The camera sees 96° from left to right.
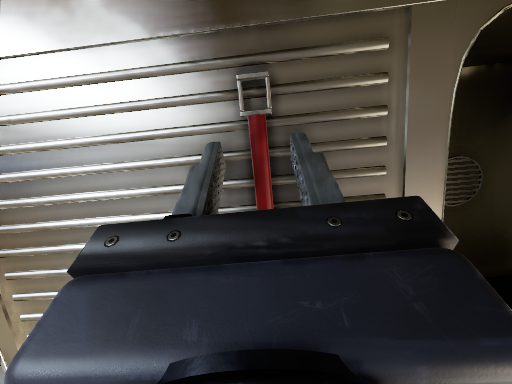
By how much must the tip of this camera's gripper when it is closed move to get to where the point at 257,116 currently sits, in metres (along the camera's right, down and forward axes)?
(0.001, -0.027, 0.011)

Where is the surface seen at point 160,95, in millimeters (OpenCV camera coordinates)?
(-76, -77, 185)

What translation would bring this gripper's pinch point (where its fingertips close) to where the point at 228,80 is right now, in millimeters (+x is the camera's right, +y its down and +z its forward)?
(-22, -57, 19)

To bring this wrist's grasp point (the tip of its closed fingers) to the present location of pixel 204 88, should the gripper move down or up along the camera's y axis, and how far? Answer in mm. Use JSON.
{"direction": "up", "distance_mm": 52}

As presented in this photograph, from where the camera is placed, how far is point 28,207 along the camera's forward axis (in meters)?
0.210

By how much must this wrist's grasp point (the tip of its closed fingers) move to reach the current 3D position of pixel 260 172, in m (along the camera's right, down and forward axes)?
(0.003, 0.014, 0.020)

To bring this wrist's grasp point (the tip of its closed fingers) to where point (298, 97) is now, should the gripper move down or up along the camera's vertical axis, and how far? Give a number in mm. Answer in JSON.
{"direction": "up", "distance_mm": 45}

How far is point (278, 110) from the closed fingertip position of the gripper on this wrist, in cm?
4.5

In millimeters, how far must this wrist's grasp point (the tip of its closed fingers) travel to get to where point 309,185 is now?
64

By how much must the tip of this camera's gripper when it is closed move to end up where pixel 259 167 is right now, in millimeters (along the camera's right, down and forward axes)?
(2, 10, 20)

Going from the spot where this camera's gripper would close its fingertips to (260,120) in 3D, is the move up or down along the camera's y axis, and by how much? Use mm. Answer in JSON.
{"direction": "up", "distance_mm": 24}

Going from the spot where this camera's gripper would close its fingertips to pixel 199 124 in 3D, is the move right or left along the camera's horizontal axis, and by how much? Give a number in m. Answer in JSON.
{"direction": "left", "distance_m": 0.046}

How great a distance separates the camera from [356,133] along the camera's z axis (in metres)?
0.185

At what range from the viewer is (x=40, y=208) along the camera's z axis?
0.689 feet

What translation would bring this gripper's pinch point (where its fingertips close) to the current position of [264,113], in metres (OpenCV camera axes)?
(0.006, -0.030, 0.014)

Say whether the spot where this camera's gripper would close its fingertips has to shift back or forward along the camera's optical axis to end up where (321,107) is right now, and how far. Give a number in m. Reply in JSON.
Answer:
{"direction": "forward", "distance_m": 0.021}

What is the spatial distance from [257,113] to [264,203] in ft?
0.228

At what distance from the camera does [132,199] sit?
205 mm
